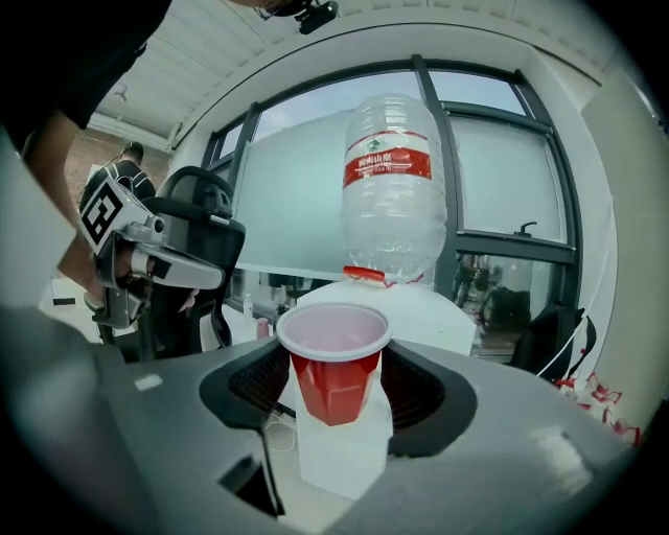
1. Estimate how far from the lens the cup located at (335, 361) is. I need it in centimetres.
6.2 cm.
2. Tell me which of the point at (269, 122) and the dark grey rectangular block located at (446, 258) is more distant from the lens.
No dark grey rectangular block in view.
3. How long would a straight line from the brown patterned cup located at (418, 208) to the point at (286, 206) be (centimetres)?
No brown patterned cup in view.
